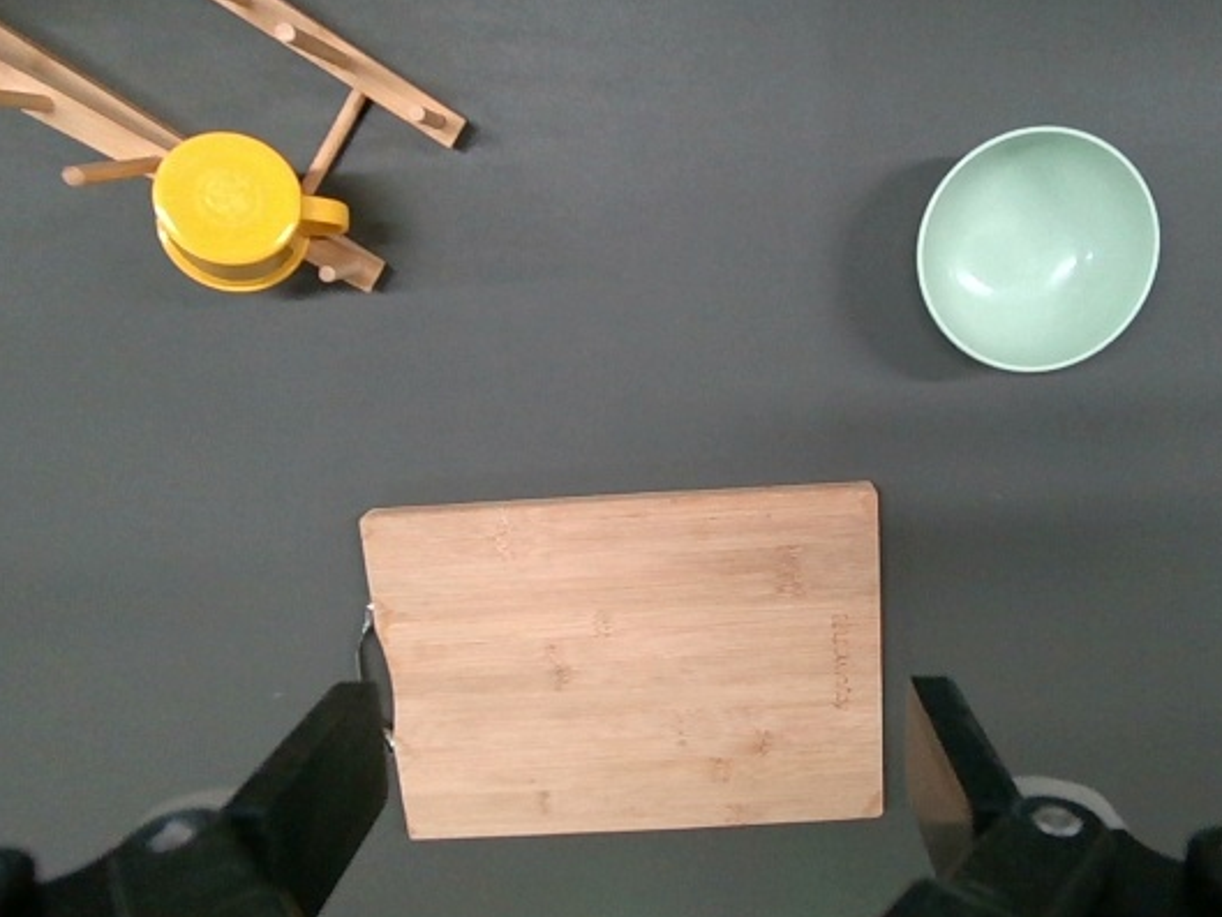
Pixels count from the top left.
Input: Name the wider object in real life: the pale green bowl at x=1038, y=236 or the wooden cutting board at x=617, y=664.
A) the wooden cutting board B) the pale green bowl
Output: A
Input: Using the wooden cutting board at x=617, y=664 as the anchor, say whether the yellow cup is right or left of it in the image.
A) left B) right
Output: A
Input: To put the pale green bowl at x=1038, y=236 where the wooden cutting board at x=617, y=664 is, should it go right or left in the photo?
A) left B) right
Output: A
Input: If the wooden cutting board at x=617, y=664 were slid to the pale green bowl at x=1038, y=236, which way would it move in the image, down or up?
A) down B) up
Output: B
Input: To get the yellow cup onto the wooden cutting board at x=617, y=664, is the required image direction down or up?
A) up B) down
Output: B
